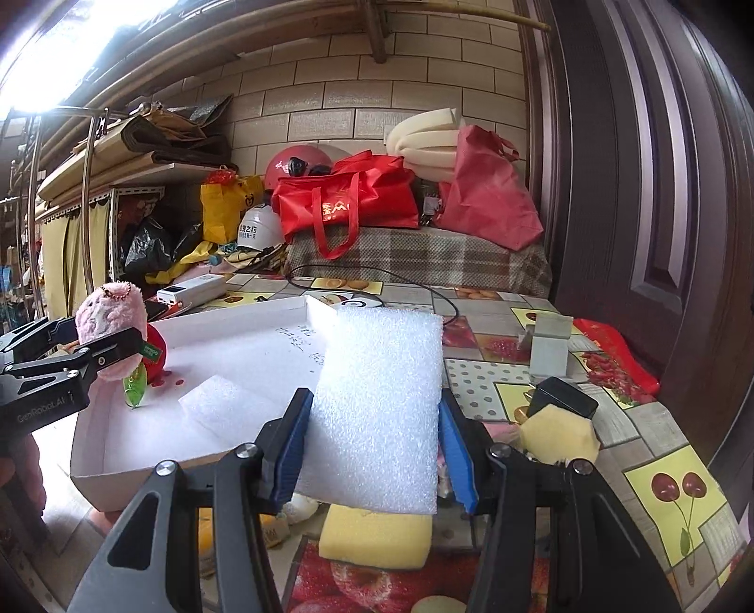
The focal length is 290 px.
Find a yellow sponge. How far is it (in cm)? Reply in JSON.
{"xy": [359, 537], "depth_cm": 11.8}
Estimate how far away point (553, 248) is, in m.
0.700
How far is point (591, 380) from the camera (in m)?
0.299
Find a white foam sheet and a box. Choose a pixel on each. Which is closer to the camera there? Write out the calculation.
White foam sheet: pixel (370, 448), depth ≈ 9.3 cm
Box: pixel (268, 348), depth ≈ 34.5 cm
Depths: 9.3 < 34.5
Closer to the camera: white foam sheet
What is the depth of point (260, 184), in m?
0.974
